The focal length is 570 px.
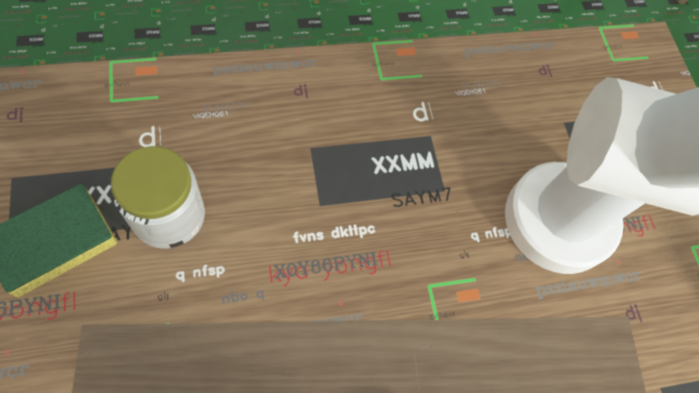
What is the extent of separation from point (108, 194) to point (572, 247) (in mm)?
534

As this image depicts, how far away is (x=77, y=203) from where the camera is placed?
61.3 centimetres

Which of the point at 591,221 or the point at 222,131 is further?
the point at 222,131

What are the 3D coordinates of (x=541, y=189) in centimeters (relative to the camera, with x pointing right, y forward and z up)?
(22.8, 67.5, 0.8)

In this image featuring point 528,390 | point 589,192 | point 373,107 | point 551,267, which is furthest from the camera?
point 373,107

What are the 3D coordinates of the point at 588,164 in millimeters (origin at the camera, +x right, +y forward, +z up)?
(215, 511, 28)

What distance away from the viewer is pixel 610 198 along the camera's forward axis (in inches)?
21.61

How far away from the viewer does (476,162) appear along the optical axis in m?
0.720

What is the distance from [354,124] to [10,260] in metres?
0.412

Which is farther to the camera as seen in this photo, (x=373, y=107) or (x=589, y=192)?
(x=373, y=107)

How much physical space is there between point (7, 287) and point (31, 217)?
0.076m

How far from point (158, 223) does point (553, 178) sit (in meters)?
0.454

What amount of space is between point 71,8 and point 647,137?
66.93 inches

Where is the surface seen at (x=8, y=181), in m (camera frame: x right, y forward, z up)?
(-0.387, 0.643, 0.017)

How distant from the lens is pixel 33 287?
1.946ft

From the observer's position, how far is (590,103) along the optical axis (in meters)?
0.542

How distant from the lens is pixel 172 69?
0.726 m

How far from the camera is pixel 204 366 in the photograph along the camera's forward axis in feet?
1.924

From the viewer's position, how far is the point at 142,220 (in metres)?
0.557

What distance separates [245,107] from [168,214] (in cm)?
21.0

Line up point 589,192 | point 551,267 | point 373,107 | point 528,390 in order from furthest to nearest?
point 373,107 → point 551,267 → point 528,390 → point 589,192

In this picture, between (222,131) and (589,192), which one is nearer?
(589,192)

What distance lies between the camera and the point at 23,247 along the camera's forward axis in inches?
23.17
